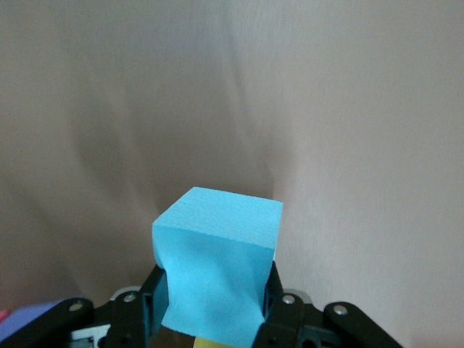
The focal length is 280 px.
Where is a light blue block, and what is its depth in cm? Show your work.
Location: (214, 238)
Edge pixels: (155, 256), (268, 276)
Span in pixels = √((268 - 155)² + (276 - 256)²) = 115 px
Real span ≈ 5.4 cm
Depth = focal length · real span / span in pixels = 280 · 5.4 / 115 = 13.1 cm
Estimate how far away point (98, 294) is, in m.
0.216
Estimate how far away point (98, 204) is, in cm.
20.1
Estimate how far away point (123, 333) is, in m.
0.087
